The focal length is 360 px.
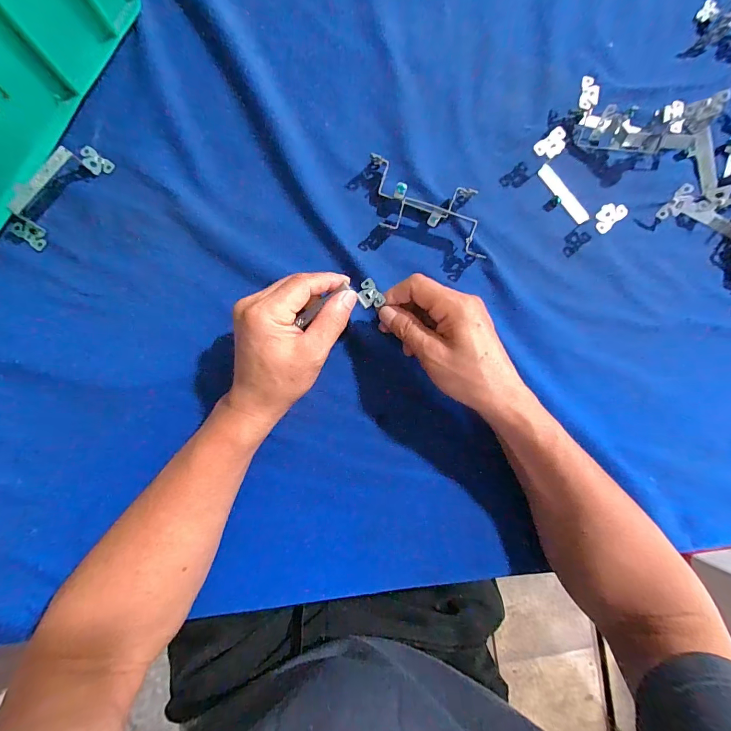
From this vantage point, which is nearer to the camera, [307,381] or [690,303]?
[307,381]

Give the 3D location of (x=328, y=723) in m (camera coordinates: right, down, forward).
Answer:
(-0.025, 0.239, 0.240)

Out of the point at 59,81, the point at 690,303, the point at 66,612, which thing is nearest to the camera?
the point at 66,612

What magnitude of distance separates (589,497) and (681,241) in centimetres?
28.6

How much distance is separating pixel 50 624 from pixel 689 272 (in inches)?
24.61

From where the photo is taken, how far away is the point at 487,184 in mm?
363

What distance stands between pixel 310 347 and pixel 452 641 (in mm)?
372

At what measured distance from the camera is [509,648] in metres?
0.892

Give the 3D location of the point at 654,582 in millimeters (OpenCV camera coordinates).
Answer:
(221, 166, 274)

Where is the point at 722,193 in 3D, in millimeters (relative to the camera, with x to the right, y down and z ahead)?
(345, -167, 347)

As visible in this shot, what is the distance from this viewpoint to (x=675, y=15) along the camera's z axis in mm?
375

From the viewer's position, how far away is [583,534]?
29.2cm

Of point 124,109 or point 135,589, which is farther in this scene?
point 124,109

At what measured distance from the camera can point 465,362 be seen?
10.78 inches

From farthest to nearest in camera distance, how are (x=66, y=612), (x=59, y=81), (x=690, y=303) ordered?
(x=690, y=303), (x=59, y=81), (x=66, y=612)

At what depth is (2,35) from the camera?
267 mm

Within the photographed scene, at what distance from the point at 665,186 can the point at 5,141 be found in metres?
0.616

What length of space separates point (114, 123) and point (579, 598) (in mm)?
614

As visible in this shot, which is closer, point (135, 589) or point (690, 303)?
point (135, 589)

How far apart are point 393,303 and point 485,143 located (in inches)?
8.29

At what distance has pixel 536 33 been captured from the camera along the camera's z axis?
37.2 centimetres

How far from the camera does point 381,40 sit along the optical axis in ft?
1.177

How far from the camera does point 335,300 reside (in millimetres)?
286
